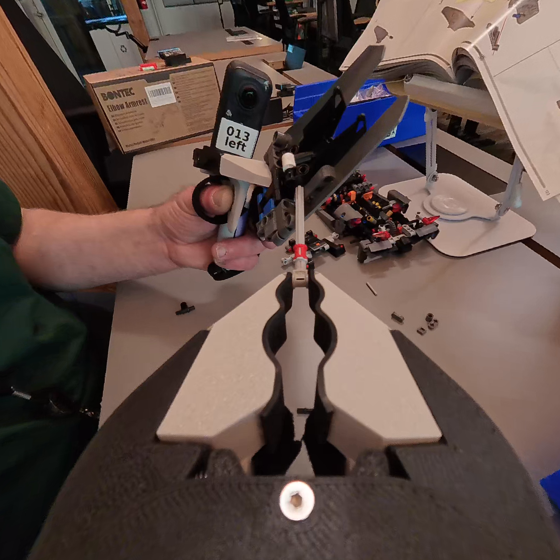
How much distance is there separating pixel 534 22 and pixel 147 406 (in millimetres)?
441

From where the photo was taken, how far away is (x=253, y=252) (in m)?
0.30

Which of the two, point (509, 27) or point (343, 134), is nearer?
point (343, 134)

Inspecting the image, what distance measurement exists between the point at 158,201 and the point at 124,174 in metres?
0.66

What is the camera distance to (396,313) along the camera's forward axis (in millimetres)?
332

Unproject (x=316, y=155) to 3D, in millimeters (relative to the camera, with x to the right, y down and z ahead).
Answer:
(21, -66, 160)

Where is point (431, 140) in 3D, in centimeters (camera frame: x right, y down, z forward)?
(24.8, -22.5, 46.9)

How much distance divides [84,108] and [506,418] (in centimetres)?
124.3

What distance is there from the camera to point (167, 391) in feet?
0.24

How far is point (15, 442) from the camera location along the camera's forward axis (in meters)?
0.26

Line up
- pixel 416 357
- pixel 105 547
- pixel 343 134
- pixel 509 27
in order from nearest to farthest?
1. pixel 105 547
2. pixel 416 357
3. pixel 343 134
4. pixel 509 27

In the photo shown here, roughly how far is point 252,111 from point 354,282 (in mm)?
231

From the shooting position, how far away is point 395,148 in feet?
2.25

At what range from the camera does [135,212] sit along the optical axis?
1.149 feet

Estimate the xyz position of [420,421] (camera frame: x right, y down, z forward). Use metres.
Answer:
(0.033, 0.033, 0.062)

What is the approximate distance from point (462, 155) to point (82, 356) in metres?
0.78

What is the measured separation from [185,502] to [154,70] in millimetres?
890

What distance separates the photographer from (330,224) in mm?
476

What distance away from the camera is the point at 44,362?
309 mm

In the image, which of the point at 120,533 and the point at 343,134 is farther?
the point at 343,134

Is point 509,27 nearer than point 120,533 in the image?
No

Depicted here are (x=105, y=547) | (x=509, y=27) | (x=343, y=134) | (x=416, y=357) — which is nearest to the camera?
(x=105, y=547)

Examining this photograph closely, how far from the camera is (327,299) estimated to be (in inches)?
4.26
